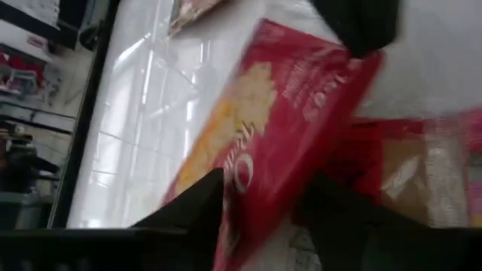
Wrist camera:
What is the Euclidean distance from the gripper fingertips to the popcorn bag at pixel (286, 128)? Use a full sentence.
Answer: The popcorn bag at pixel (286, 128) sits 3.4 cm from the gripper's fingertips.
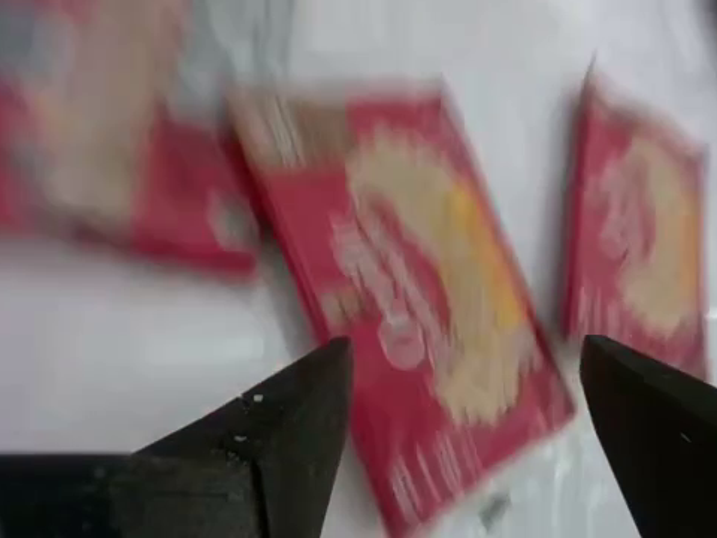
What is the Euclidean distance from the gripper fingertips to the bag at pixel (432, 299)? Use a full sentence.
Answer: The bag at pixel (432, 299) sits 5.0 cm from the gripper's fingertips.
